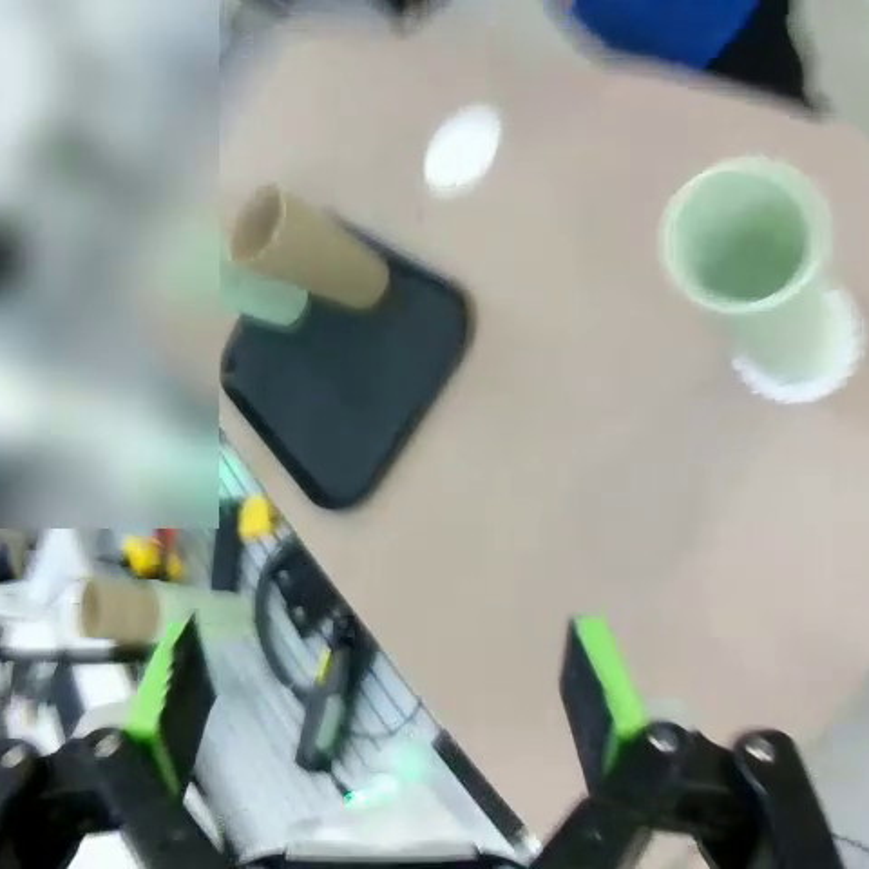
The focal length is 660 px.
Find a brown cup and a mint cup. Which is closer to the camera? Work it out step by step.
Brown cup: at (306, 247), depth ≈ 57.8 cm
Mint cup: at (744, 254), depth ≈ 35.7 cm
Depths: 35.7 < 57.8
Closer: mint cup
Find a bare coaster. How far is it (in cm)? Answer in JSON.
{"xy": [460, 149], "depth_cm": 64.6}
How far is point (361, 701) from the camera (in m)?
0.773
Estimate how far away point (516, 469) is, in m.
0.533
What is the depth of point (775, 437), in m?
0.394
